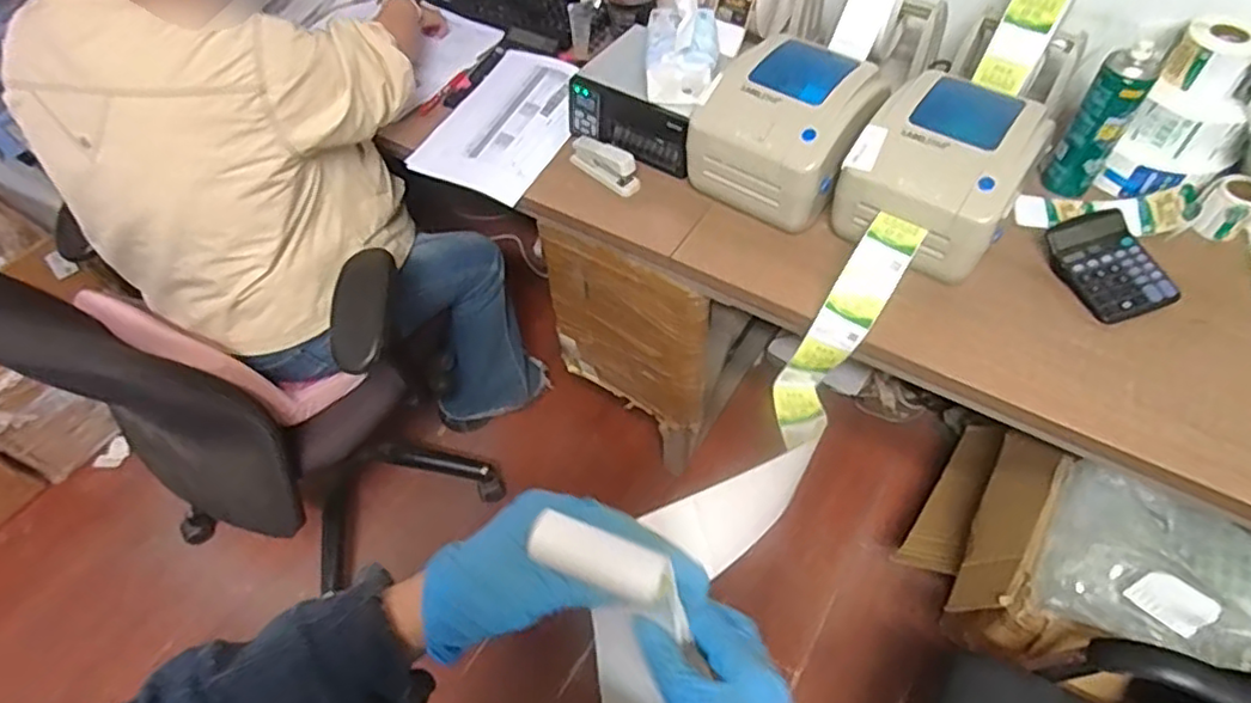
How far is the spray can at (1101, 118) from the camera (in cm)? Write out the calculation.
Endpoints: (1150, 39), (1055, 195)
Physical size ~ 24.8 cm
Size in the image = sqrt((1150 - 1055)**2 + (195 - 39)**2) = 183 px
Focal length ~ 710 px
Distance = focal length * physical size / size in the image = 710 * 24.8 / 183 = 96.2 cm
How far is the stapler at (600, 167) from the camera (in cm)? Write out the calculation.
Endpoints: (571, 143), (640, 185)
Physical size ~ 12.5 cm
Size in the image = sqrt((640 - 571)**2 + (185 - 143)**2) = 81 px
Distance = focal length * physical size / size in the image = 710 * 12.5 / 81 = 109.6 cm
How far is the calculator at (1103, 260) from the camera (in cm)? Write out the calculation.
Endpoints: (1069, 218), (1143, 314)
Physical size ~ 16.0 cm
Size in the image = sqrt((1143 - 1069)**2 + (314 - 218)**2) = 121 px
Distance = focal length * physical size / size in the image = 710 * 16.0 / 121 = 93.9 cm
